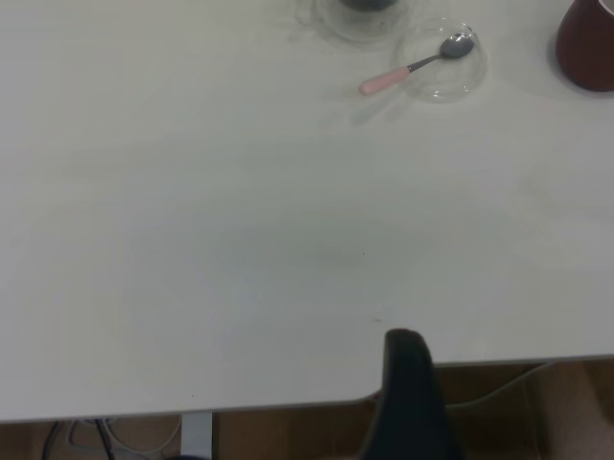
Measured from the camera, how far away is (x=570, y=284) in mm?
484

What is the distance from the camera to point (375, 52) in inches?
22.78

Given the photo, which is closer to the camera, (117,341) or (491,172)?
(117,341)

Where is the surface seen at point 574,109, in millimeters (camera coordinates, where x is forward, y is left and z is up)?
(548, -241, 118)

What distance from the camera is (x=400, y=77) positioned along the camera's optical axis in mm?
566

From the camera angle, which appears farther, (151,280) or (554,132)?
(554,132)

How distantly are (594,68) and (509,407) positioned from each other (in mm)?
843

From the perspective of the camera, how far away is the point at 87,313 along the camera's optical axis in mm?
482

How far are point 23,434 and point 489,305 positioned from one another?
1074mm

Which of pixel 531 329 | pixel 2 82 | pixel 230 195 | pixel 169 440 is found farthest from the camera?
pixel 169 440

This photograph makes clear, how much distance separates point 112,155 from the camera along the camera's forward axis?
21.21 inches

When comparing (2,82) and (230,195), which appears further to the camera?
(2,82)

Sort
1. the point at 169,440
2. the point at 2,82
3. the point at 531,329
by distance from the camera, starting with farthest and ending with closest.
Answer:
the point at 169,440, the point at 2,82, the point at 531,329

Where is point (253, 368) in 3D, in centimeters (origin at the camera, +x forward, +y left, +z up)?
(46.3, 4.7, -10.4)

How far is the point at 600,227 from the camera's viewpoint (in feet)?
1.649

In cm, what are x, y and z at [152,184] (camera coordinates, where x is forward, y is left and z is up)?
(52.7, 14.4, 4.7)

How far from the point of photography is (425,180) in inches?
20.60

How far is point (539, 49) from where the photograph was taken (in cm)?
57.5

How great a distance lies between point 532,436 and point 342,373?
864mm

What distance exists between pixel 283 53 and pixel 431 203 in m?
0.212

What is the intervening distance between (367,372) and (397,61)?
513 mm

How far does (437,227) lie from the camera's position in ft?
1.659

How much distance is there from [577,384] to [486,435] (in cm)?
21.5
